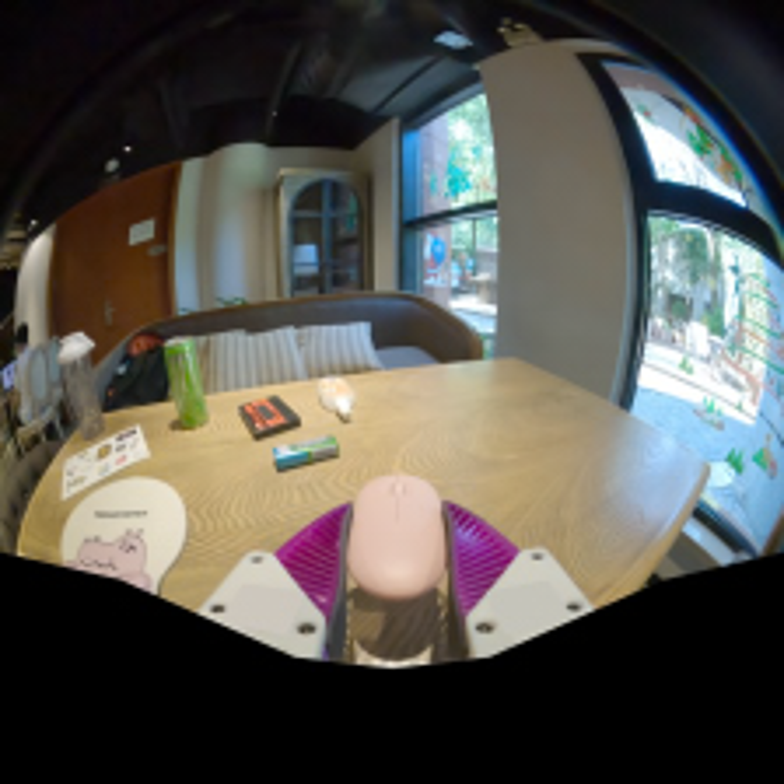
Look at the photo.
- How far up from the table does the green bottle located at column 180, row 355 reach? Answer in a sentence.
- It's 14.5 cm tall.
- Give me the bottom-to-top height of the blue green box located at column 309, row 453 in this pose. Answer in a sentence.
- Its top is 2.1 cm up.
